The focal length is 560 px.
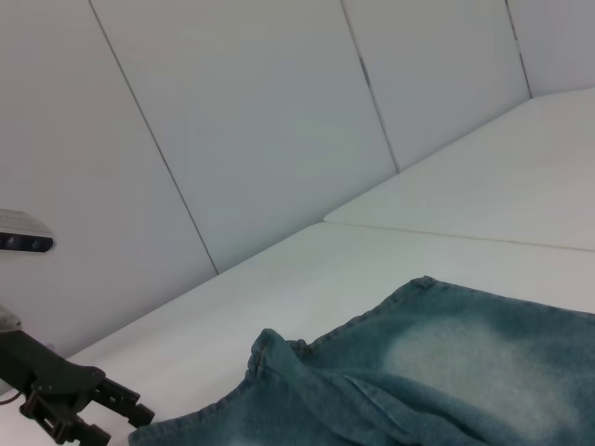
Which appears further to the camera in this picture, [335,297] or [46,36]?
[46,36]

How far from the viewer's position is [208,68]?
884 mm

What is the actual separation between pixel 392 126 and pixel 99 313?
0.599 meters

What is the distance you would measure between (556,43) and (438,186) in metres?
0.431

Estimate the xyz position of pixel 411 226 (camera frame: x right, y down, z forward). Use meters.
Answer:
(0.149, 0.003, 0.775)

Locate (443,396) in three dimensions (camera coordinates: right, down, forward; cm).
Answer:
(9.6, 11.8, 38.8)

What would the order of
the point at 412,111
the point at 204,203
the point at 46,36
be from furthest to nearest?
the point at 412,111
the point at 204,203
the point at 46,36

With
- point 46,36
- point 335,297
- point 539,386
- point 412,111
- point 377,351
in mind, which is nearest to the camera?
point 539,386

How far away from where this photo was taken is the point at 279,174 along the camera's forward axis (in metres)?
0.954

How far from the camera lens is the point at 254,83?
36.14 inches

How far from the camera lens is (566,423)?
13.42 inches

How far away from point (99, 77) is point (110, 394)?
48.9cm

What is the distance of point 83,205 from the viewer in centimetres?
82.4

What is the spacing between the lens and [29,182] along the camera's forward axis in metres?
0.789

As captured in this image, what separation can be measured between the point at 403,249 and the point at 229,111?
379mm

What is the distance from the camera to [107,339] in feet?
2.673

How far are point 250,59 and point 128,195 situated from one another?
0.957ft

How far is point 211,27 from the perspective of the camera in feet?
2.883

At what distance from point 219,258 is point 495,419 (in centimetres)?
62.2

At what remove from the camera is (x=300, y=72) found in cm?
95.1

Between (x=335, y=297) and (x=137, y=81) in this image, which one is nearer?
(x=335, y=297)

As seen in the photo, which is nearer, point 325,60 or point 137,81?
point 137,81

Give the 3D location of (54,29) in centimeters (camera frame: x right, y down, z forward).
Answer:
(-34.3, -26.9, 78.5)
